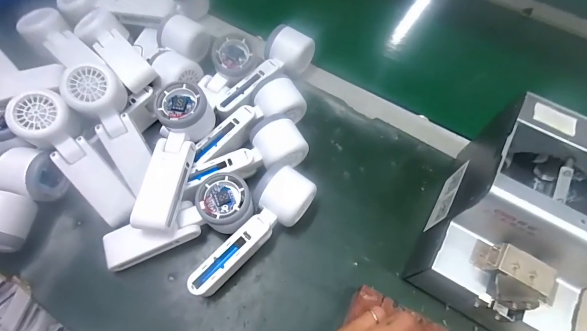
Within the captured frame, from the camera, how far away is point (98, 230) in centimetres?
37.8

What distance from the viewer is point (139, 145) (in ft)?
1.283

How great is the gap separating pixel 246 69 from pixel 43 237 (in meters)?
0.312

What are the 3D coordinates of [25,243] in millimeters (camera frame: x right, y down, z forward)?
(-299, 87, 375)

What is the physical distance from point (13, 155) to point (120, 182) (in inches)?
4.63

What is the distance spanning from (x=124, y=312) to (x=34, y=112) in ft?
0.748

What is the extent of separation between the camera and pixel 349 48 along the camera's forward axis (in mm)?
709

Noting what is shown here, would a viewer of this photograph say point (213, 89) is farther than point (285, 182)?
Yes

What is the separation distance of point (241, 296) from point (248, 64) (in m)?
0.285

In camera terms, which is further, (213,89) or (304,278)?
(213,89)

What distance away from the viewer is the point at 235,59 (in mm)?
439

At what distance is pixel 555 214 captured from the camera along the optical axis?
25.9cm

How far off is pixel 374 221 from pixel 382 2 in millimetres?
480

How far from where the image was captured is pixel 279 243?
389 millimetres

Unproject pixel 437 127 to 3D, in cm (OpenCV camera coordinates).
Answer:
(20.0, -5.3, 46.8)

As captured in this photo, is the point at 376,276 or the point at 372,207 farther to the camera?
the point at 372,207

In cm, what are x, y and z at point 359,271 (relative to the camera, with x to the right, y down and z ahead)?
(7.3, 11.8, 37.5)

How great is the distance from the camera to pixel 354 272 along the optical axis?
1.229ft

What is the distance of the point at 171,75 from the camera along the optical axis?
1.392 feet

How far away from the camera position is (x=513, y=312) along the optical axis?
293 millimetres

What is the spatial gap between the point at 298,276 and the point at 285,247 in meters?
0.035
